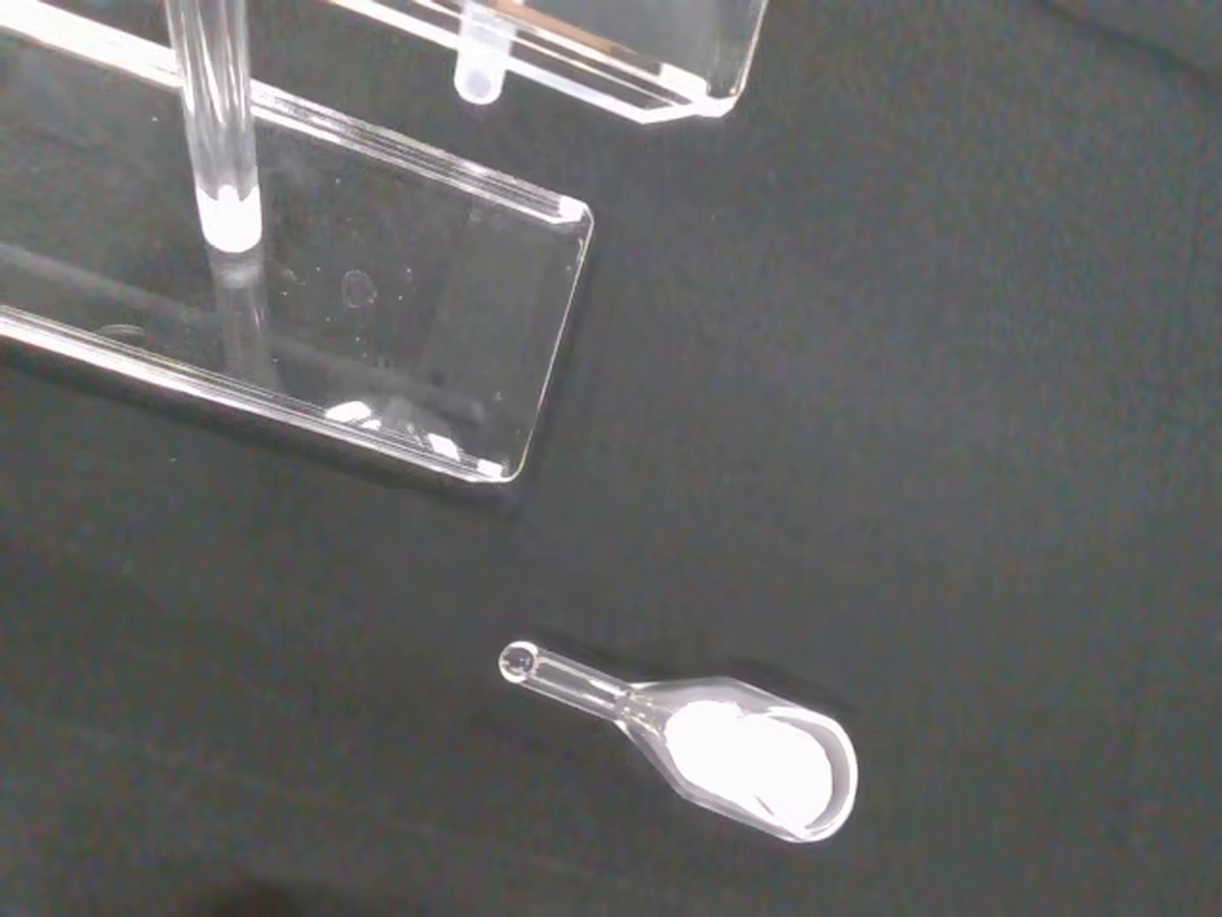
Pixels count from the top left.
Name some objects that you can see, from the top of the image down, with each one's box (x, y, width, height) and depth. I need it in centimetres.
1. clear glass tube: [166, 0, 96, 252]; 24.8 cm
2. clear plastic tray: [0, 0, 592, 483]; 35.0 cm
3. clear plastic container: [328, 0, 440, 124]; 17.5 cm
4. clear plastic scoop: [500, 642, 357, 200]; 33.0 cm

